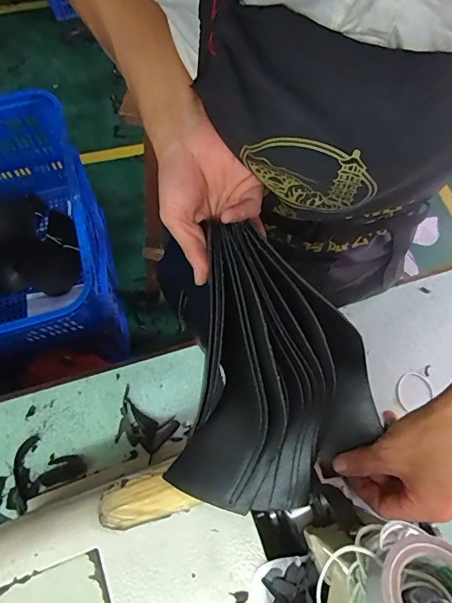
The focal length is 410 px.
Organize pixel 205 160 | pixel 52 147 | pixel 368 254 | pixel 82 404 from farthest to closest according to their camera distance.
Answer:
pixel 52 147
pixel 82 404
pixel 368 254
pixel 205 160

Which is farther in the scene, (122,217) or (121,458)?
(122,217)

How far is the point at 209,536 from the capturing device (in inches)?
13.87

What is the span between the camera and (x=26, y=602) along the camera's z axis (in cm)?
33.2

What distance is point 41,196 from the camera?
125.3 centimetres

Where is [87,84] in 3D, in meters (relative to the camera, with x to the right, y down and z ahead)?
(-0.530, -0.828, 1.580)

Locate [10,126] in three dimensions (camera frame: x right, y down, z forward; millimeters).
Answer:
(-560, -454, 1072)

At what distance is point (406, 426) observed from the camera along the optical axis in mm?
314

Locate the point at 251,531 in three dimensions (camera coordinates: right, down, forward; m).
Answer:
(0.022, 0.196, 0.352)

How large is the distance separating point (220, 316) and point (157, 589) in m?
0.235

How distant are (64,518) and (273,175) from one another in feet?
1.127

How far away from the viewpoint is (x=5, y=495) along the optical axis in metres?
0.482

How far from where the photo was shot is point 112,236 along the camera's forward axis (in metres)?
1.381

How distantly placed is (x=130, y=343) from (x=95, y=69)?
1.086 m

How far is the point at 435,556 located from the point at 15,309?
1.175m

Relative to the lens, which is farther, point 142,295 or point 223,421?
point 142,295

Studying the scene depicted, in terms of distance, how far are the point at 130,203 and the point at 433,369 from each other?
3.806 ft

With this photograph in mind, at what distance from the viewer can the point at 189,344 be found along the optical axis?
1.796ft

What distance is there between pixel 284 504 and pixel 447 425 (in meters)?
0.145

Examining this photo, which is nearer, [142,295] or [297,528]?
[297,528]

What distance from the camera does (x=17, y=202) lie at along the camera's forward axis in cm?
128.4

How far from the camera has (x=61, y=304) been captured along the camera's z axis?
3.786ft

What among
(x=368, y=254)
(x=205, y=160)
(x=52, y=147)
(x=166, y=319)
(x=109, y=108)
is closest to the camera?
(x=205, y=160)
